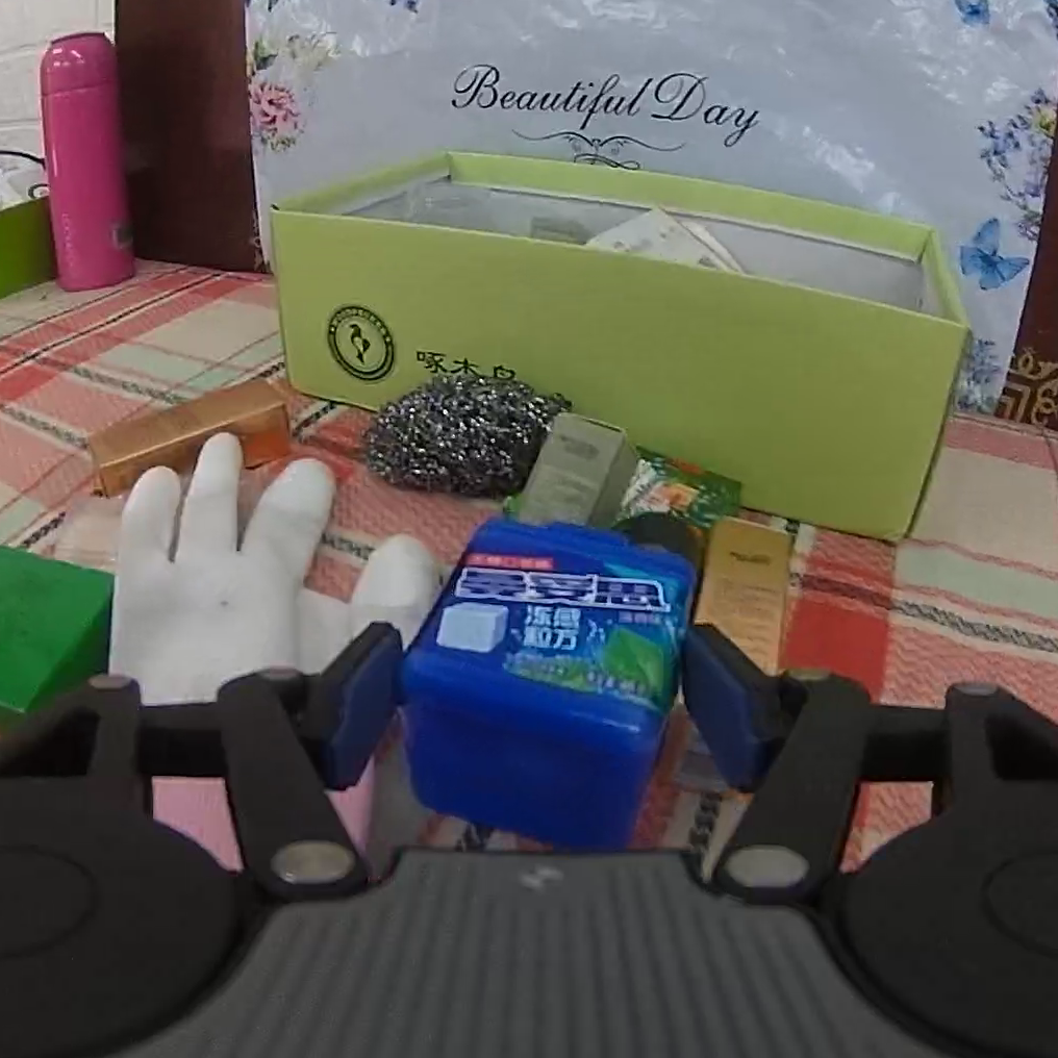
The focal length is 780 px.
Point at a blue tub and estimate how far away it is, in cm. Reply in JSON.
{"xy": [548, 663], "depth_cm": 12.0}
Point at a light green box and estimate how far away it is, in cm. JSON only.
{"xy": [621, 361], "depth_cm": 27.4}
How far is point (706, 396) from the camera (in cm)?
26.8
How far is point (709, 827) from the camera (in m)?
0.17
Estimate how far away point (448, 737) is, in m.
0.12
